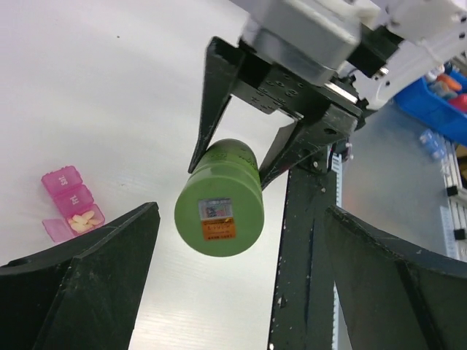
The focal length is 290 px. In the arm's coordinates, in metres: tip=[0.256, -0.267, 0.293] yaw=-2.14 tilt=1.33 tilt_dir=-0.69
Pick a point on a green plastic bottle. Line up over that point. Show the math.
Green plastic bottle: pixel (220, 209)
Where the gripper would land: (235, 214)
Error right in the picture ≈ -0.008 m
Error up in the picture ≈ 0.002 m
Picture right, in the arm's axes = (cos(yaw), sin(yaw)) = (cos(-2.14), sin(-2.14)) = (-0.539, -0.842)
Picture up, in the arm's axes = (-sin(yaw), cos(yaw)) = (0.842, -0.539)
Move = error right * picture right + error up * picture up = -0.008 * (-0.539, -0.842) + 0.002 * (0.842, -0.539) = (0.006, 0.006) m
Goal = tip + move = (0.256, -0.267) + (0.006, 0.006) = (0.262, -0.261) m
Length of the move = sqrt(0.006^2 + 0.006^2) = 0.008 m
Lined up before moving (within 0.02 m)? 0.008 < 0.02, so yes
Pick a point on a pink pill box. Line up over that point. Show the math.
Pink pill box: pixel (74, 200)
Where the gripper would land: (235, 214)
Error right in the picture ≈ -0.110 m
Error up in the picture ≈ 0.071 m
Picture right, in the arm's axes = (cos(yaw), sin(yaw)) = (cos(-2.14), sin(-2.14)) = (-0.539, -0.842)
Picture up, in the arm's axes = (-sin(yaw), cos(yaw)) = (0.842, -0.539)
Move = error right * picture right + error up * picture up = -0.110 * (-0.539, -0.842) + 0.071 * (0.842, -0.539) = (0.119, 0.054) m
Goal = tip + move = (0.256, -0.267) + (0.119, 0.054) = (0.375, -0.213) m
Length of the move = sqrt(0.119^2 + 0.054^2) = 0.131 m
Lined up before moving (within 0.02 m)? 0.131 >= 0.02, so no
